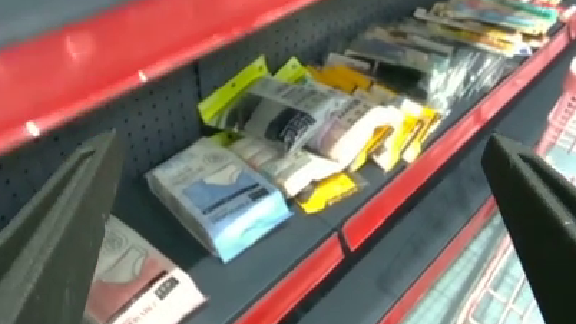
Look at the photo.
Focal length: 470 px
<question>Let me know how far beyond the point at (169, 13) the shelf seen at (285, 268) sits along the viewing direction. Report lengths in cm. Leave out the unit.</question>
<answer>34.4</answer>
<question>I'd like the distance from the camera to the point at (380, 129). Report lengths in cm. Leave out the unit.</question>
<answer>73.9</answer>
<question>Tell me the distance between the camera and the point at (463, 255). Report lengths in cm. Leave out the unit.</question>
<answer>123.4</answer>
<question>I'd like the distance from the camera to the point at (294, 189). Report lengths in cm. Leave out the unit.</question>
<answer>66.4</answer>
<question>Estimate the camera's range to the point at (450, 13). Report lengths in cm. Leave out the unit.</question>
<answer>107.3</answer>
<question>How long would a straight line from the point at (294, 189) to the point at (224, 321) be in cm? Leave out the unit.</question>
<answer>20.5</answer>
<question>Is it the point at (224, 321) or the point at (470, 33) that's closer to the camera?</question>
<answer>point at (224, 321)</answer>
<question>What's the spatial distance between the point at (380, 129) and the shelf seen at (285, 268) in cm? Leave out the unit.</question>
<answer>27.2</answer>
